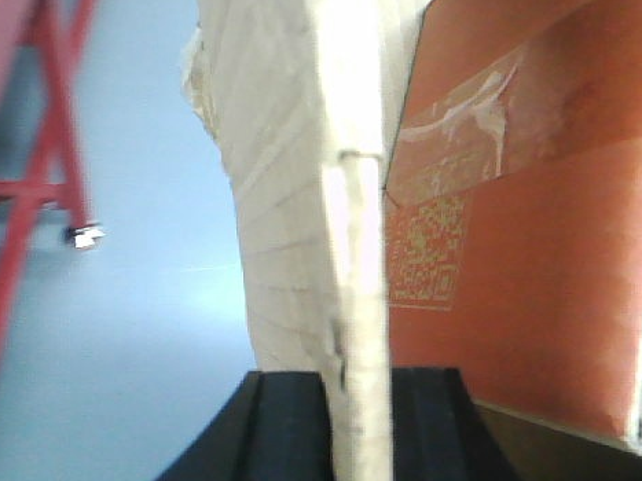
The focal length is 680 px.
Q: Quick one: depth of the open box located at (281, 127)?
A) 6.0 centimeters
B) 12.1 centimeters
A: B) 12.1 centimeters
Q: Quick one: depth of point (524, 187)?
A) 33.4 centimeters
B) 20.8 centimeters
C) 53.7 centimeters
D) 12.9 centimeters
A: B) 20.8 centimeters
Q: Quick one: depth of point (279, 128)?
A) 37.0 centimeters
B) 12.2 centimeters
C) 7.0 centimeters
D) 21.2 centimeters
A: B) 12.2 centimeters
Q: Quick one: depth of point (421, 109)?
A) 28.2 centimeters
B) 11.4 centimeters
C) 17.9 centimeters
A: A) 28.2 centimeters
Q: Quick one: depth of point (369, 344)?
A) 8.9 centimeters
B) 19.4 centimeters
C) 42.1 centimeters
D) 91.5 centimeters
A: A) 8.9 centimeters
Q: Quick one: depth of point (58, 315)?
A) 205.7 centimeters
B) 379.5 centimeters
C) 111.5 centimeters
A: C) 111.5 centimeters
